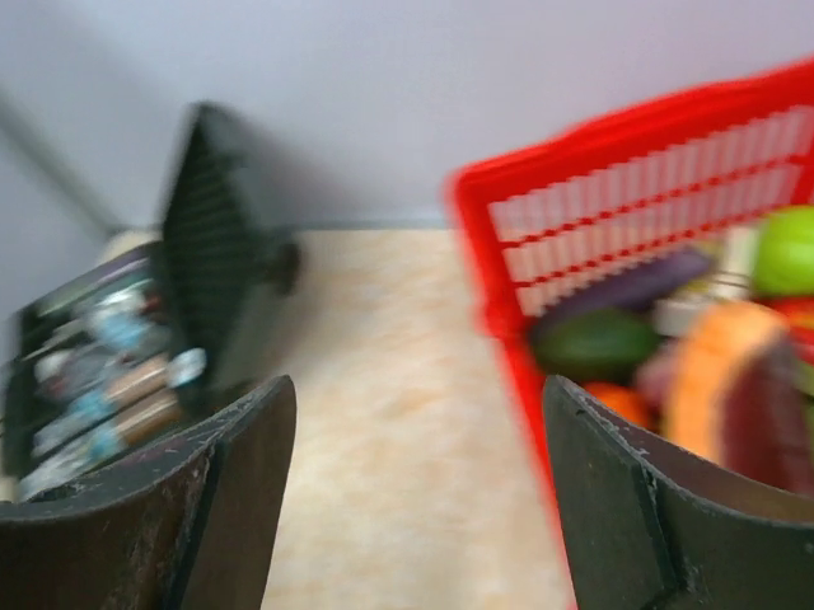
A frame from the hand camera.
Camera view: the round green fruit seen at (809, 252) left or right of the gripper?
Right.
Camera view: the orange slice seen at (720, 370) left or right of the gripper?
Right.
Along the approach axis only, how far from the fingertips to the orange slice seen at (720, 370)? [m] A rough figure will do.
0.10 meters.
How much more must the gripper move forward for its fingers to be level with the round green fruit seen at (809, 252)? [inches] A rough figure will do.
8 inches.
